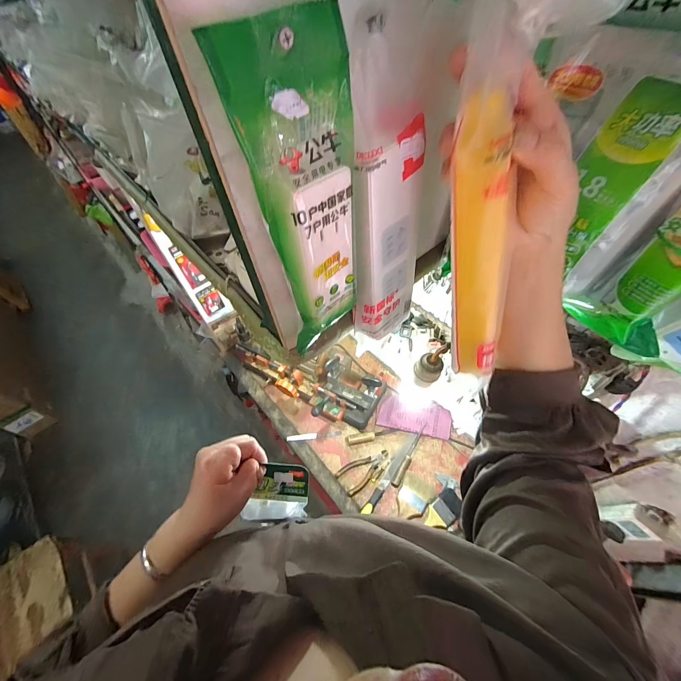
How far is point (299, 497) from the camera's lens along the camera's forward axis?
35.1 cm

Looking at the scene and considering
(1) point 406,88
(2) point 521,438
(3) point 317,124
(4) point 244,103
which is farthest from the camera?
(2) point 521,438

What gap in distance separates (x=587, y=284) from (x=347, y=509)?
0.712 metres

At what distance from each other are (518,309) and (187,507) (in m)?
0.369

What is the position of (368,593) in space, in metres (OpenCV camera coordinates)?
(0.017, 0.151, 0.183)

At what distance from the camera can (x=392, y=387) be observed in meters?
0.936

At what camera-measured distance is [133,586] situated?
0.302 metres

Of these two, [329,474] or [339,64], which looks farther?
[329,474]

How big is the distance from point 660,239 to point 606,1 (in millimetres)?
196

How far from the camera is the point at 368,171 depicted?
0.187 m

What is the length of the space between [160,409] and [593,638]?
6.055 feet

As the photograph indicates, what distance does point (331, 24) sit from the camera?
0.140 meters

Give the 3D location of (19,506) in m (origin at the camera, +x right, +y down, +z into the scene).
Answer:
(-1.514, 0.785, 1.446)

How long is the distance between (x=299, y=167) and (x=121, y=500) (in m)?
1.941

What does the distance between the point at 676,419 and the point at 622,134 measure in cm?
40.0

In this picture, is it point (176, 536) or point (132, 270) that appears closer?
point (176, 536)

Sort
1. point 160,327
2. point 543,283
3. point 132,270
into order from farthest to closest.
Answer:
point 132,270, point 160,327, point 543,283

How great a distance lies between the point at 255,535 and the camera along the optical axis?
299 millimetres

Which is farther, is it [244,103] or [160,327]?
[160,327]

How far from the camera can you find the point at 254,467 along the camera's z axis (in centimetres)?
32.6

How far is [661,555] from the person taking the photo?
593 millimetres

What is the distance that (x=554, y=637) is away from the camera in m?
0.176

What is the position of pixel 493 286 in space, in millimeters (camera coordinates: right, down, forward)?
(107, -38, 215)
